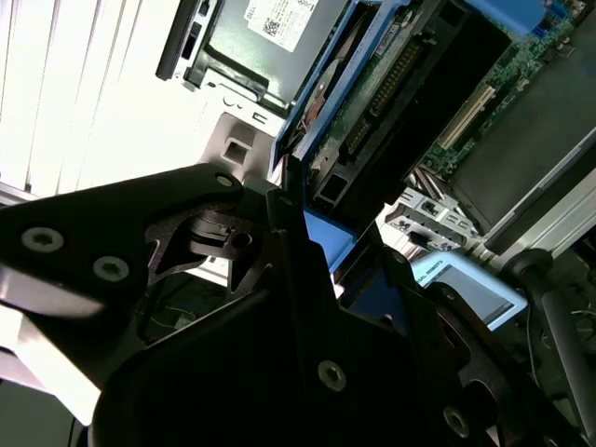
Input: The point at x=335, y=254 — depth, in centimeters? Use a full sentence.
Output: From the viewpoint of this photo, the point at x=335, y=254 is 14.3 cm away.
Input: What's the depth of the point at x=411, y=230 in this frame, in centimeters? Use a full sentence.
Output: In this image, the depth of the point at x=411, y=230 is roughly 40.8 cm.
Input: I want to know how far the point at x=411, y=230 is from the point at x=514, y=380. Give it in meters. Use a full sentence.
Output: As the crow flies, the point at x=411, y=230 to the point at x=514, y=380 is 0.321 m.
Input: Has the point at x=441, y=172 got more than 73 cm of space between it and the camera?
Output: no
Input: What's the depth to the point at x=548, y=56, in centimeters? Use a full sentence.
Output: In this image, the depth of the point at x=548, y=56 is roughly 41.2 cm.
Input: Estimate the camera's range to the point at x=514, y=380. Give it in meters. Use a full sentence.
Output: Along the camera's viewing axis, the point at x=514, y=380 is 0.096 m out.
